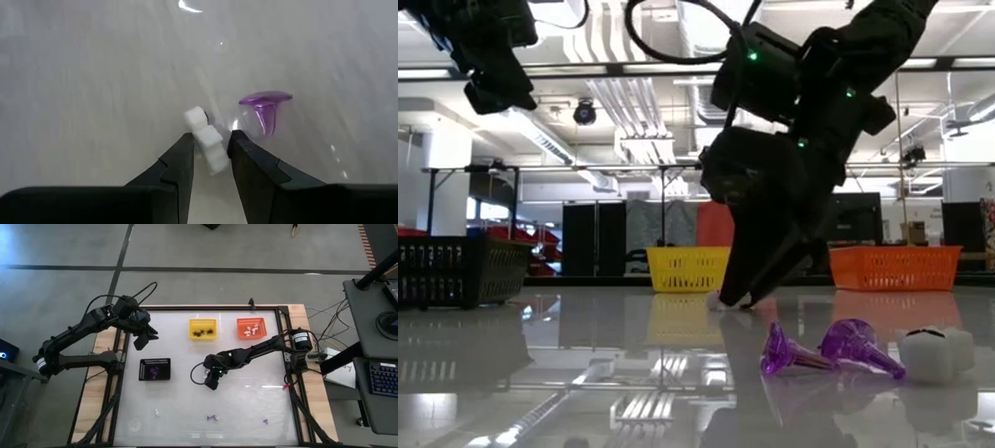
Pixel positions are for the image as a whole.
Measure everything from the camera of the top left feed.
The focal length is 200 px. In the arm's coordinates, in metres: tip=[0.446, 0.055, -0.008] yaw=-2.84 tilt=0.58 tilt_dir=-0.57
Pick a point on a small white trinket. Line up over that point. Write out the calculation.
Small white trinket: pixel (208, 142)
Spot straight below the gripper: (217, 145)
Gap right in the picture ≈ 0.001 m
Gap up in the picture ≈ 0.003 m
Picture right, in the arm's axes = (cos(yaw), sin(yaw)) = (cos(-2.84), sin(-2.84)) = (-0.955, -0.297)
Picture up, in the arm's axes = (-sin(yaw), cos(yaw)) = (0.297, -0.955)
Move = gap right × picture right + gap up × picture up = 0.001 × (-0.955, -0.297) + 0.003 × (0.297, -0.955) = (0.000, -0.003) m
Goal = tip + move = (0.446, 0.055) + (0.000, -0.003) = (0.446, 0.052) m
Distance to move = √(0.000² + (-0.003)²) = 0.003 m
Lined up before the move (within 0.02 m)? 0.003 < 0.02, so yes
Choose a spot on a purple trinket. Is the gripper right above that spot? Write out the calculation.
Purple trinket: pixel (266, 107)
Spot straight below the gripper: (217, 145)
Gap right in the picture ≈ 0.027 m
Gap up in the picture ≈ 0.019 m
Picture right, in the arm's axes = (cos(yaw), sin(yaw)) = (cos(-2.84), sin(-2.84)) = (-0.955, -0.297)
Picture up, in the arm's axes = (-sin(yaw), cos(yaw)) = (0.297, -0.955)
Move = gap right × picture right + gap up × picture up = 0.027 × (-0.955, -0.297) + 0.019 × (0.297, -0.955) = (-0.020, -0.026) m
Goal = tip + move = (0.446, 0.055) + (-0.020, -0.026) = (0.426, 0.029) m
Distance to move = √((-0.020)² + (-0.026)²) = 0.033 m
Lined up (within 0.02 m)? 0.033 ≥ 0.02, so no
